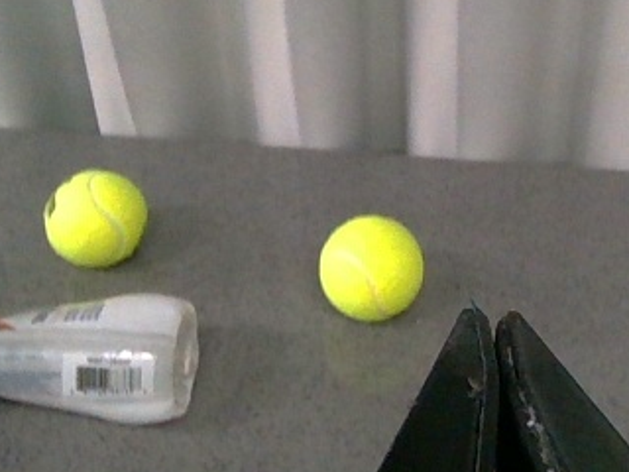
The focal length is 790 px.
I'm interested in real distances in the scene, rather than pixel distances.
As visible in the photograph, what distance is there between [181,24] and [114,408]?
0.387 metres

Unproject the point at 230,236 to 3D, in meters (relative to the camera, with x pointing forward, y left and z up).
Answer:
(0.614, 0.062, 0.000)

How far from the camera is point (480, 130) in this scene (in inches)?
26.39

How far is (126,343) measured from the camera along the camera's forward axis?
42.9 cm

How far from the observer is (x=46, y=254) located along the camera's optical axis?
613 mm

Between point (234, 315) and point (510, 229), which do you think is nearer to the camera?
point (234, 315)

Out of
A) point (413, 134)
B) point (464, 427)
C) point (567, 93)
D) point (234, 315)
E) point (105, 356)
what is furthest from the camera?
point (413, 134)

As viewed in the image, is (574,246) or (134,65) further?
(134,65)

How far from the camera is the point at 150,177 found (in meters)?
0.693

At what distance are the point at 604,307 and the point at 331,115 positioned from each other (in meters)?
0.304

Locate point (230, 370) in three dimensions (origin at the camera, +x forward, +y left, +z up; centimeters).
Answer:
(49.9, 5.0, -8.1)

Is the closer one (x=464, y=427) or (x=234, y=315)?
(x=464, y=427)

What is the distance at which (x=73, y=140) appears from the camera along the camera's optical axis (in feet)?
2.489

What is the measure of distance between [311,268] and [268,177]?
0.135 meters

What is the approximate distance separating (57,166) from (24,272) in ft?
0.494

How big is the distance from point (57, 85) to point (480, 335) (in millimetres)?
749

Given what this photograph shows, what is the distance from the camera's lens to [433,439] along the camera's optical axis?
0.076 meters

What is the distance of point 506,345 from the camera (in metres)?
0.091

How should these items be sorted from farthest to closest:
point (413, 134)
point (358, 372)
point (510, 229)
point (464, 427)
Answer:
point (413, 134) > point (510, 229) > point (358, 372) > point (464, 427)

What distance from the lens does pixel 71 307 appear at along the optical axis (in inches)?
17.93

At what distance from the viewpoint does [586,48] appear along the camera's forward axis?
613 millimetres

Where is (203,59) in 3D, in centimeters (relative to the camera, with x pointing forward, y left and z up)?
(73.0, 10.2, 16.4)

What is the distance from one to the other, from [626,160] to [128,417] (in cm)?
45.6
